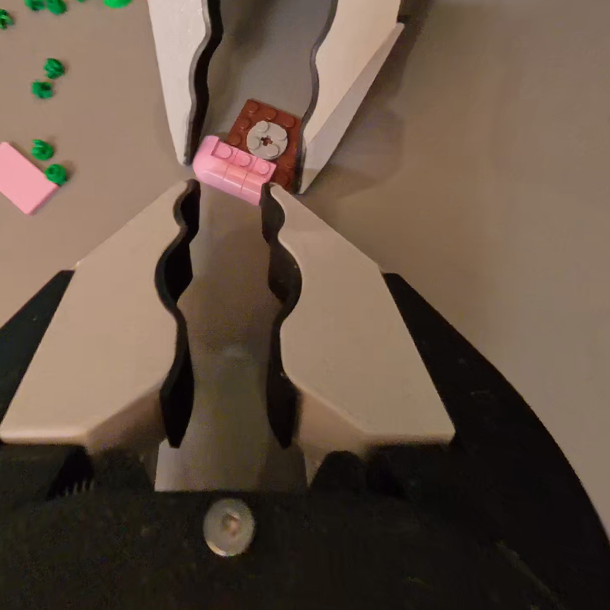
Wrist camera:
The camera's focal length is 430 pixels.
Operator: Distance from camera to the spot at (85, 464): does it exceed 3.2 cm? Yes or no?
Robot: Yes.
Operator: Who's closer to the camera, the spot at (114, 564) or the spot at (450, 436)? Use a full sentence.
Robot: Between the spot at (450, 436) and the spot at (114, 564), the nearer to the camera turns out to be the spot at (114, 564).
Operator: The spot at (452, 93) and the spot at (260, 608): which one is nearer to the camera? Use a full sentence.
Robot: In the comparison between the spot at (452, 93) and the spot at (260, 608), the closer to the camera is the spot at (260, 608).
Operator: I need to know: is the spot at (370, 428) over 4.9 cm from the camera? Yes or no?
Robot: Yes.
Operator: the depth at the spot at (30, 366)? (Unit: centimetres) Round it. Use a full sentence.
Robot: The distance from the camera to the spot at (30, 366) comes out to 7 cm.
Operator: Please estimate how far the spot at (450, 436) lies from the spot at (30, 366). (Unit: centimetres) Round it. Use a full sentence.
Robot: The 3D distance between the spot at (450, 436) and the spot at (30, 366) comes to 7 cm.
Operator: Estimate, in the real 3D scene, the distance from the spot at (114, 564) to the spot at (85, 464). (Unit: centimetres) Round it. Use a full sentence.
Robot: The straight-line distance between the spot at (114, 564) and the spot at (85, 464) is 2 cm.
Operator: From the spot at (260, 608), how far is the spot at (370, 428)? (Unit: centimetres) Round it. Use a full sentence.
Robot: Going straight from the spot at (260, 608) to the spot at (370, 428) covers 3 cm.
